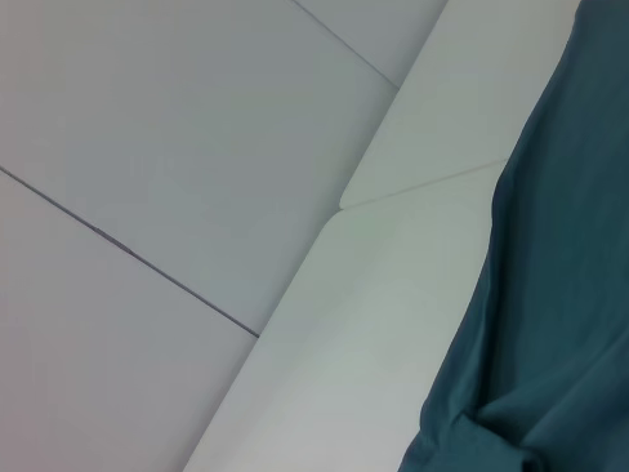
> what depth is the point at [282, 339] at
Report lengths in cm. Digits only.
86.2
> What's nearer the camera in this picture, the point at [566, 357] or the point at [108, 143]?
point at [566, 357]
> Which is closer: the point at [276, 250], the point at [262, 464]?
point at [262, 464]
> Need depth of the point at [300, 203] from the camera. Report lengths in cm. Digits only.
97.1
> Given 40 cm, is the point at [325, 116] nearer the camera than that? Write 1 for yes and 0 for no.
0
